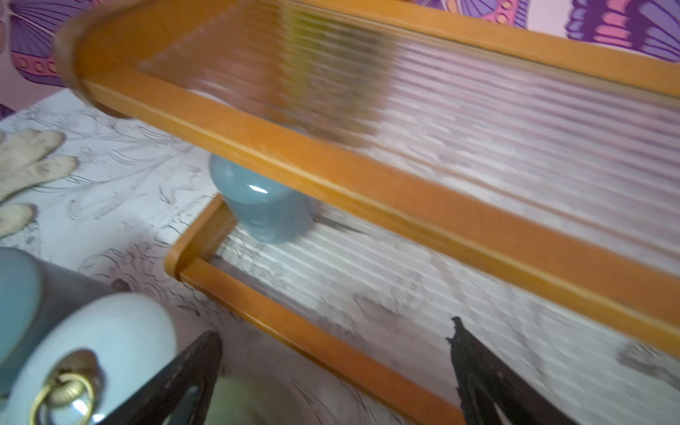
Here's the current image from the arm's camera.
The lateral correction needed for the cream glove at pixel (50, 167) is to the left.
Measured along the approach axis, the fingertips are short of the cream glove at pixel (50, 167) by 8.0 in.
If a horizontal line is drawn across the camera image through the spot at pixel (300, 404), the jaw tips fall above it.
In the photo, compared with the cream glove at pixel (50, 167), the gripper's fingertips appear lower.
